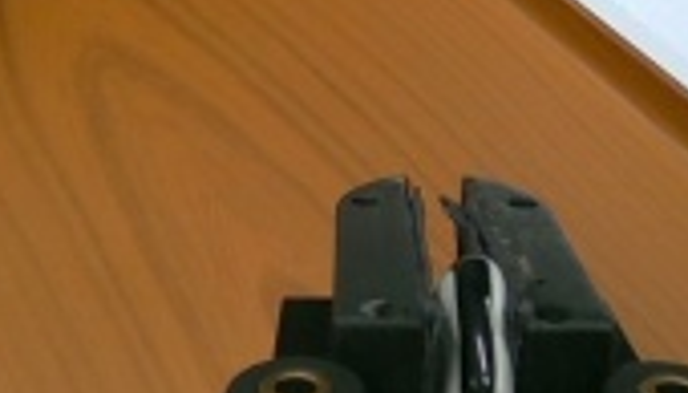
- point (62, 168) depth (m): 0.26
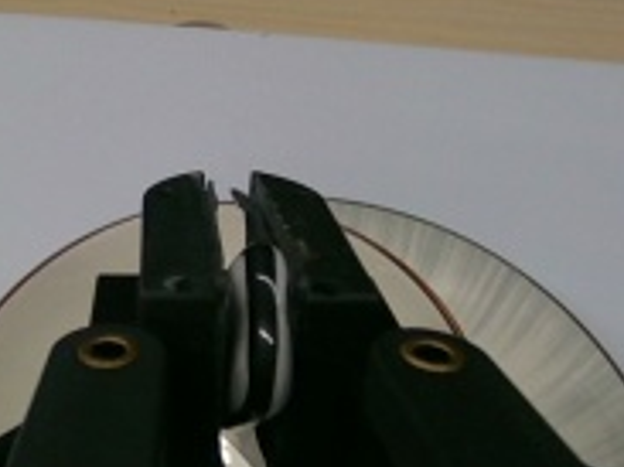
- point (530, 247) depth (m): 0.28
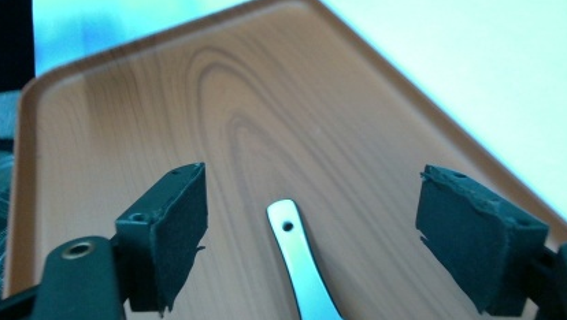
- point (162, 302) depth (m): 0.07
